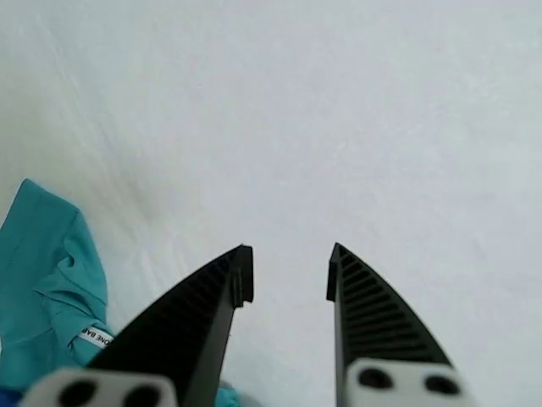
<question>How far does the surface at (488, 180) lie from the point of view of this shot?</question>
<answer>0.233 meters</answer>
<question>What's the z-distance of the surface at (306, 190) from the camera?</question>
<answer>0.248 meters</answer>
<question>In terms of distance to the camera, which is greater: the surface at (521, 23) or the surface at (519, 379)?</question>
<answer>The surface at (519, 379)</answer>
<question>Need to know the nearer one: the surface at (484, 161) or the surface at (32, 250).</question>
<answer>The surface at (484, 161)</answer>
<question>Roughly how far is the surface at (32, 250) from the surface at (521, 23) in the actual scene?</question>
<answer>0.337 meters</answer>
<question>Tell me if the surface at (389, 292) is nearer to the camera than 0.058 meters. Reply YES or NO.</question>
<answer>NO</answer>
